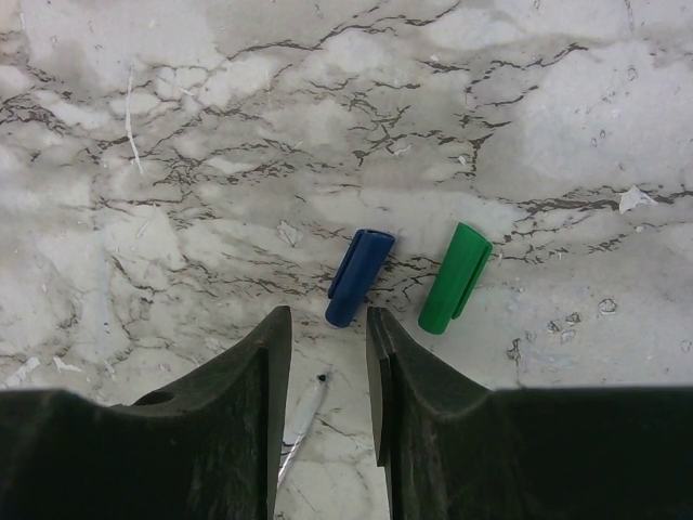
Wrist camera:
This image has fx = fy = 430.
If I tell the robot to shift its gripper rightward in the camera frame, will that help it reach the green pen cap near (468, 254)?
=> yes
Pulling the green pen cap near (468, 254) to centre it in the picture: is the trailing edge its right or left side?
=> right
